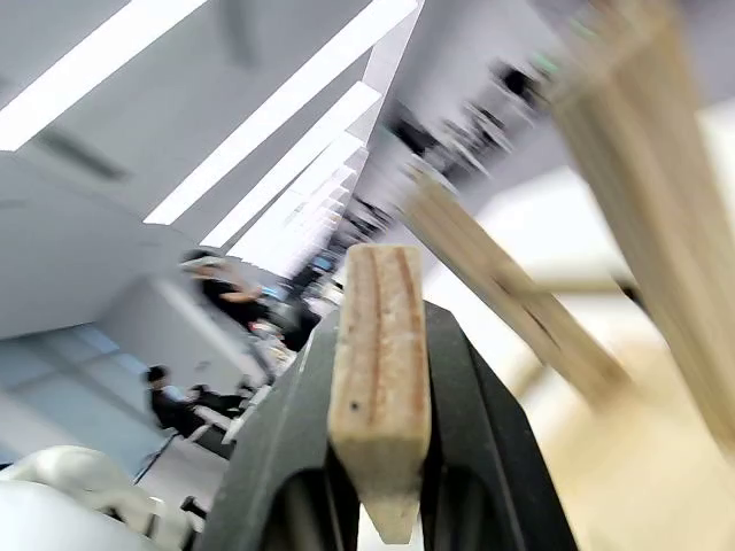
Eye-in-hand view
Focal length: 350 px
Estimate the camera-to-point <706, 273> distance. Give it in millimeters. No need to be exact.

123 mm

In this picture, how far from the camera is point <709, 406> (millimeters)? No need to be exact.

155 mm

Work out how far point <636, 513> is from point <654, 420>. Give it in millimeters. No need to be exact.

62 mm

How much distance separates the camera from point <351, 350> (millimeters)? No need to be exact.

63 mm

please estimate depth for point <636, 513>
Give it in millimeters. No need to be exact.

194 mm

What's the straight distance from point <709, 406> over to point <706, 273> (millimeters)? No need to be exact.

74 mm

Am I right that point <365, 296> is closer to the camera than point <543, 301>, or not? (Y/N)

Y

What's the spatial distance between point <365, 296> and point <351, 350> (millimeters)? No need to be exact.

12 mm

